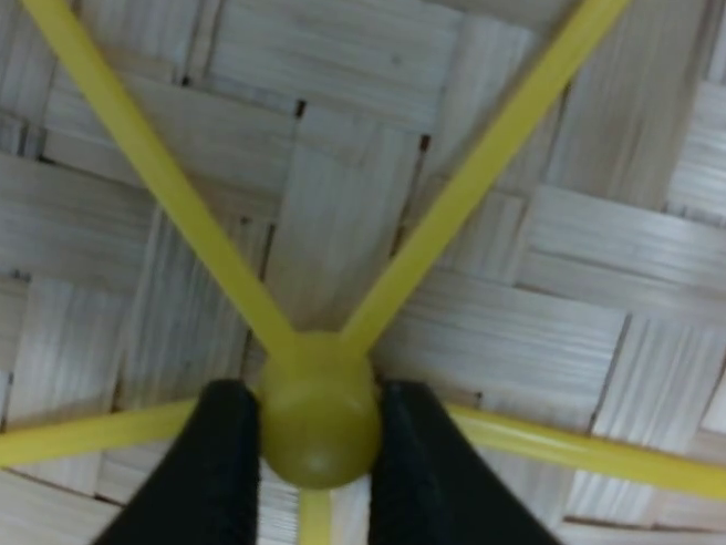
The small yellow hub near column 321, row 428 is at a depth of 4.2 inches.
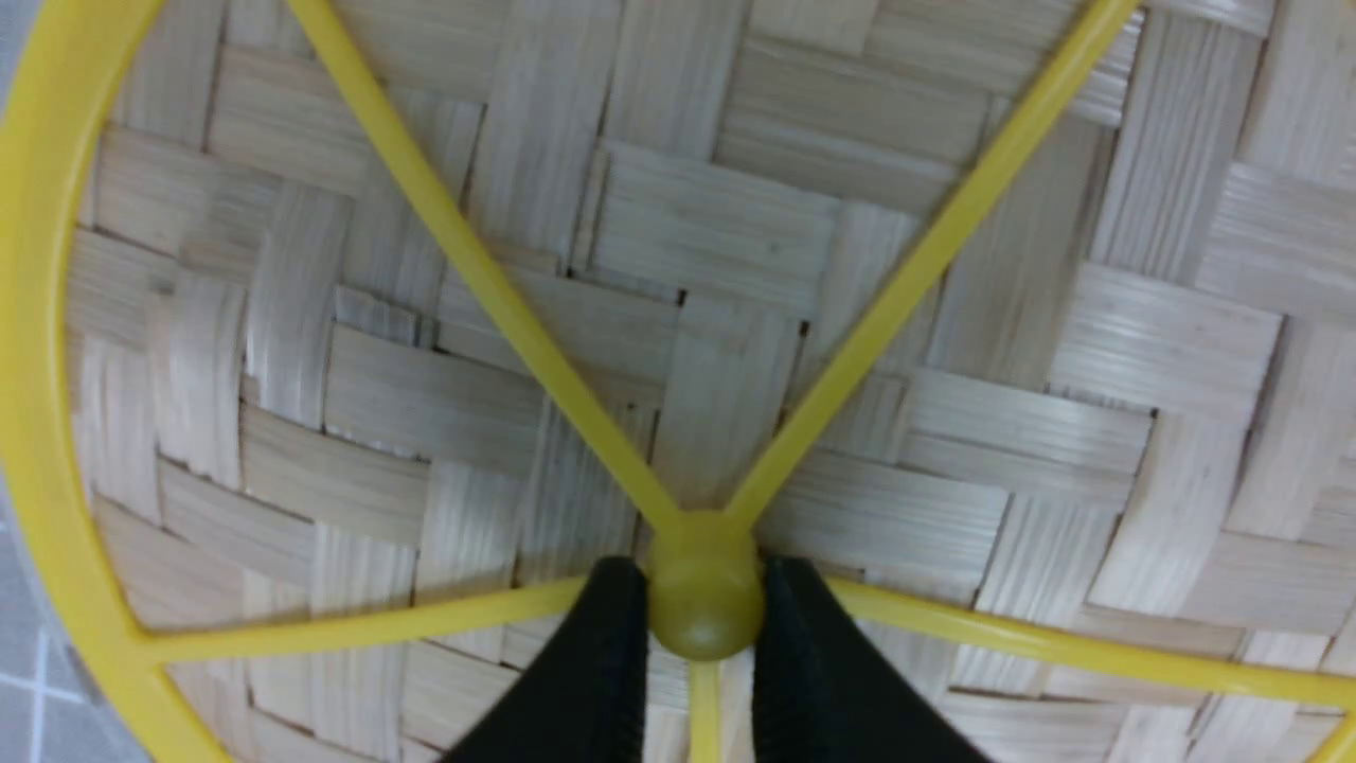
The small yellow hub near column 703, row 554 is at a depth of 4.2 inches.
